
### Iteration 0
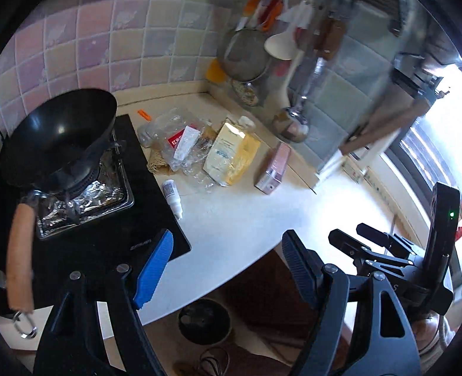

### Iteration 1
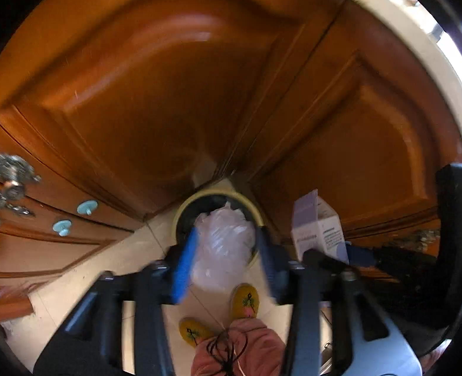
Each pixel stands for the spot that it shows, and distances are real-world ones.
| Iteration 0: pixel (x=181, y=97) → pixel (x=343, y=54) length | 54 cm |
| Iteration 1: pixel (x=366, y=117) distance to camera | 19 cm |
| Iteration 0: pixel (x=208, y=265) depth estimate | 28 cm |
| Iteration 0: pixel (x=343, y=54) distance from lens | 27 cm |
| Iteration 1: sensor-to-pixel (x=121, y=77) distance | 10 cm |
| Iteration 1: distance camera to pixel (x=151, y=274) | 7 cm |
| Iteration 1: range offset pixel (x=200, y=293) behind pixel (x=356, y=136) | 40 cm |
